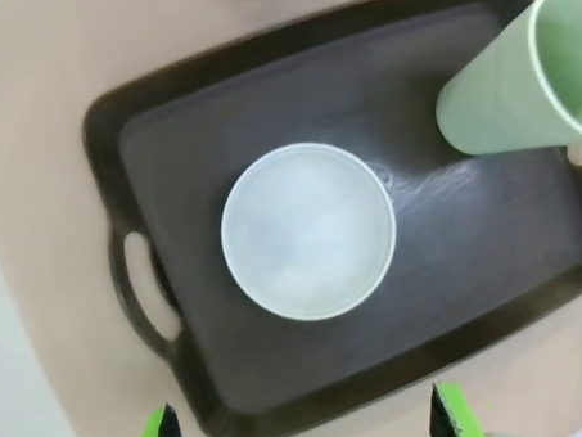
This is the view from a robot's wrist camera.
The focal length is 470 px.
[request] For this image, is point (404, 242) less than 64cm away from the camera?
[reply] Yes
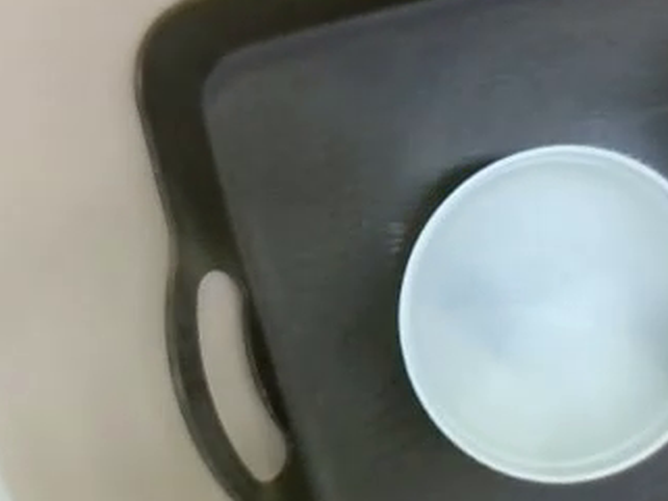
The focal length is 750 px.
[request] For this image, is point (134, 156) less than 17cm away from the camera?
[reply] No
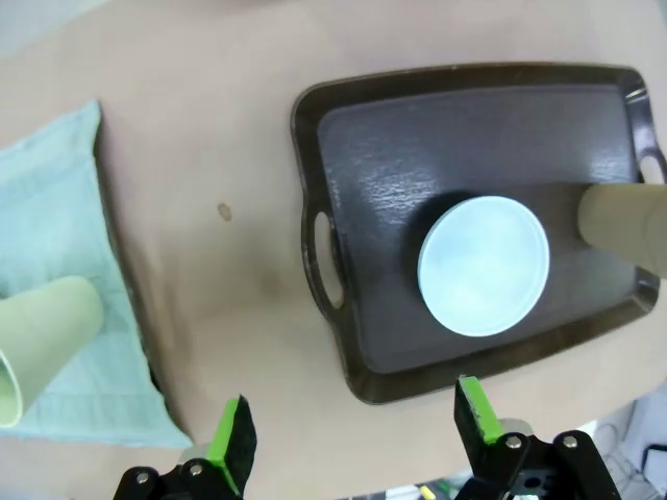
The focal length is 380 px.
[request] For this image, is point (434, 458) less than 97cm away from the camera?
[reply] Yes
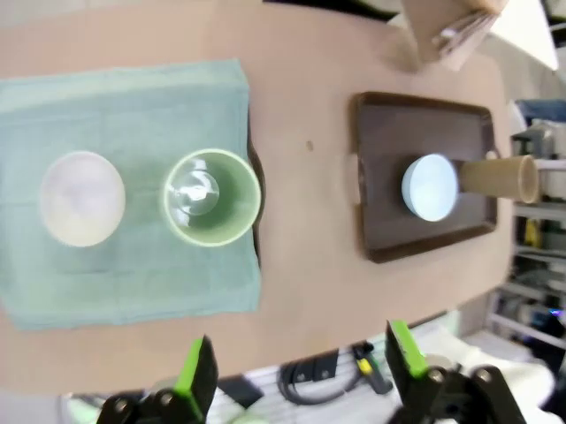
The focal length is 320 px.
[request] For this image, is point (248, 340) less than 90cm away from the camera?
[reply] Yes
